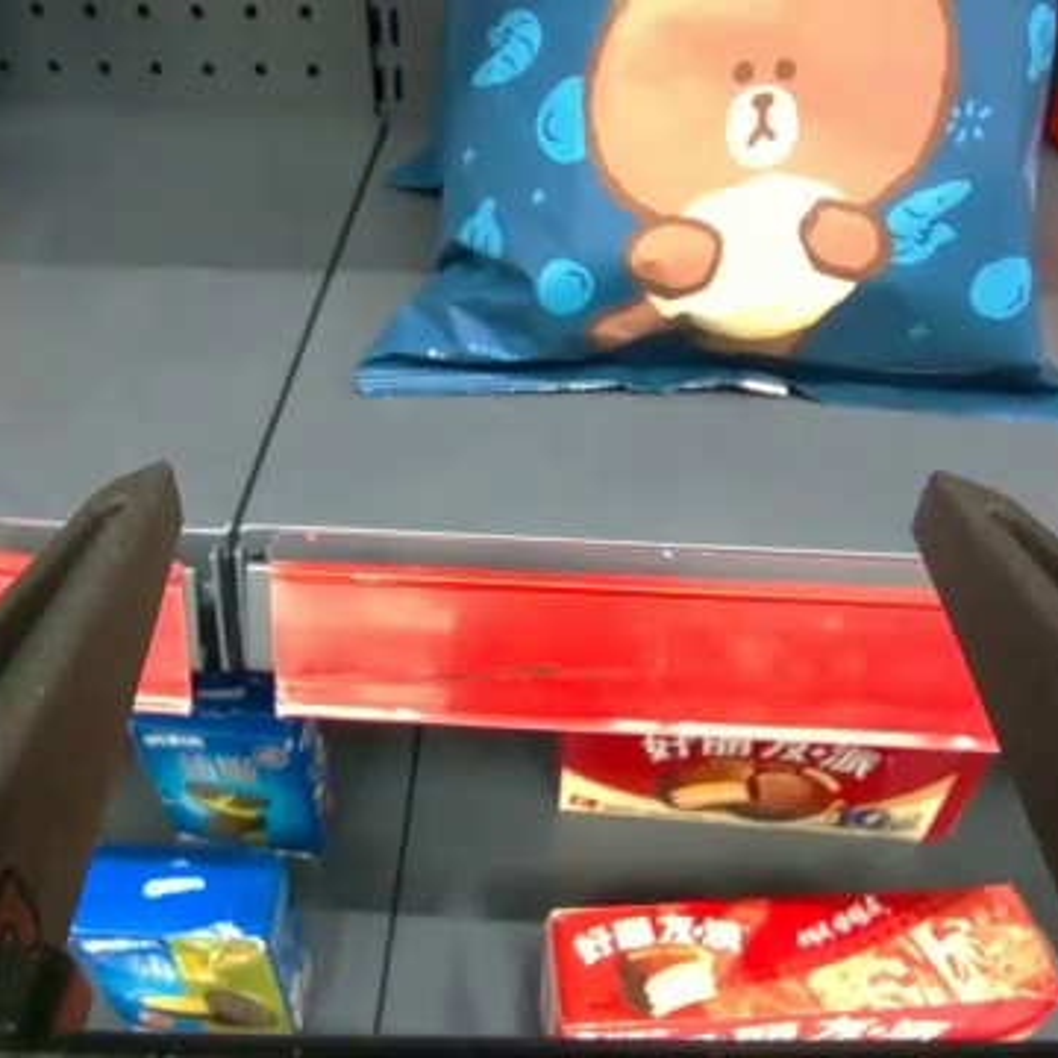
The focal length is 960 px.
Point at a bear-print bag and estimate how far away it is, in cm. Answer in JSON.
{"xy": [730, 171], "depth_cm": 26.2}
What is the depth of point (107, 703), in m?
0.100
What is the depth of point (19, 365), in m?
0.302
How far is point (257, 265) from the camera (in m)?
0.352
